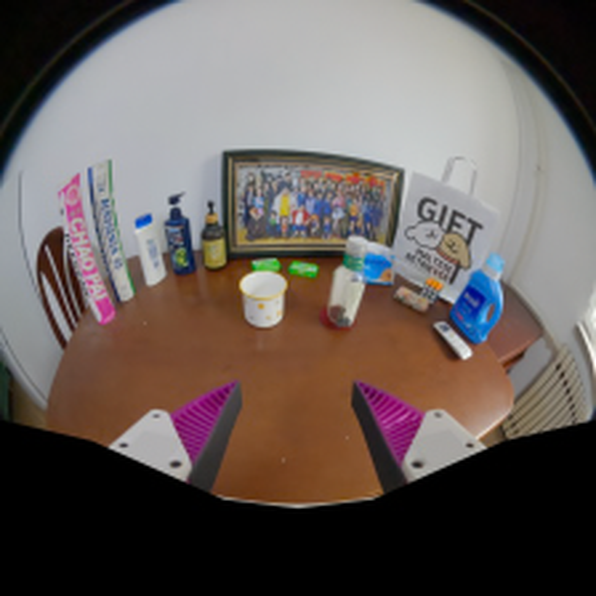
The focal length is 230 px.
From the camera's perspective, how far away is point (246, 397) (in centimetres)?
36.1

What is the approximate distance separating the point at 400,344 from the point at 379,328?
0.214 ft

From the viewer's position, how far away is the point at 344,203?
707 millimetres

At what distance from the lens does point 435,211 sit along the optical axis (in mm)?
564

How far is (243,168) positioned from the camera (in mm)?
598

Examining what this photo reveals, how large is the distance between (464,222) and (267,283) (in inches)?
22.28

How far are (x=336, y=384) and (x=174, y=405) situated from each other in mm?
293

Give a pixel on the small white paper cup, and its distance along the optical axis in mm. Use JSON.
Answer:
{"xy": [262, 299], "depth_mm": 438}

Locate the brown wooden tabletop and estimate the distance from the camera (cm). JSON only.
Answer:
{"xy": [280, 387], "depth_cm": 38.5}

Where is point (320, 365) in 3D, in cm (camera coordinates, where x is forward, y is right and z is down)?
(42.9, 4.0, 13.2)

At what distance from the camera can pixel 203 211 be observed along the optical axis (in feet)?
2.257

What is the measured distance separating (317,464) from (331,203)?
0.694 m

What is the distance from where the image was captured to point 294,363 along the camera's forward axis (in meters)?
0.431

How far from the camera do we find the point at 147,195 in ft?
1.970

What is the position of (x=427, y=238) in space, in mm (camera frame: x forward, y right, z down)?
(614, 387, -178)

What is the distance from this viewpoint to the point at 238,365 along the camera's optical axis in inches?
16.19

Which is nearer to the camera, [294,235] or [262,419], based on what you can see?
[262,419]

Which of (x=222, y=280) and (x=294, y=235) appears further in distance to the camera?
(x=294, y=235)

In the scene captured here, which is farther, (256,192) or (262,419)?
(256,192)
